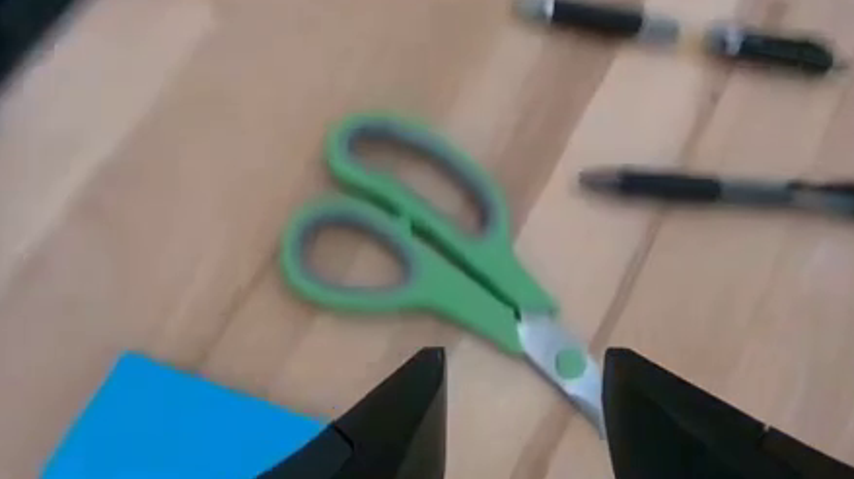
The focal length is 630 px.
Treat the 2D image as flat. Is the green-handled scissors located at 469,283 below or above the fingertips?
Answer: Above.
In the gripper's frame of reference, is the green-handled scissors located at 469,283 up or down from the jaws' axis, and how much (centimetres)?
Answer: Down 2.7 cm.
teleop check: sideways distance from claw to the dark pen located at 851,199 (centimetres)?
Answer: Right 14.5 cm.
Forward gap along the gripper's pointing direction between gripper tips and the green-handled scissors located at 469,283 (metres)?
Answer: Around 0.105 m.
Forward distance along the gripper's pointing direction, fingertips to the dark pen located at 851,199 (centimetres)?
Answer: Around 14.8 cm.
